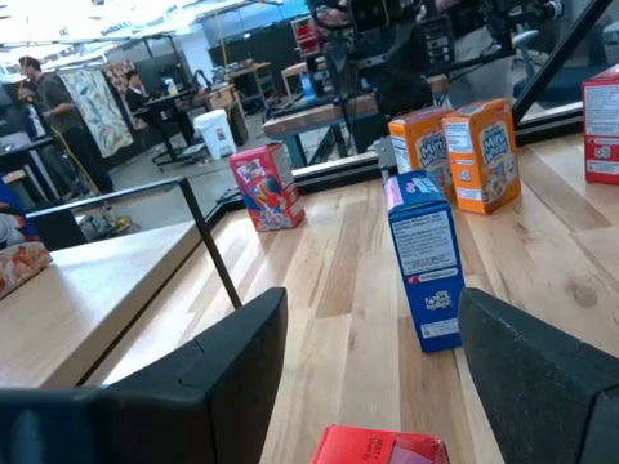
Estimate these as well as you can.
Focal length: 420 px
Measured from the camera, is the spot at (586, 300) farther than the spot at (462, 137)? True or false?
False.
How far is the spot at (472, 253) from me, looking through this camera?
Around 0.428m.
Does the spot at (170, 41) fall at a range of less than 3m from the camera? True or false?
False.
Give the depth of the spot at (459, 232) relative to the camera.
Around 0.473m.
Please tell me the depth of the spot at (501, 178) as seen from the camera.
Around 0.489m.
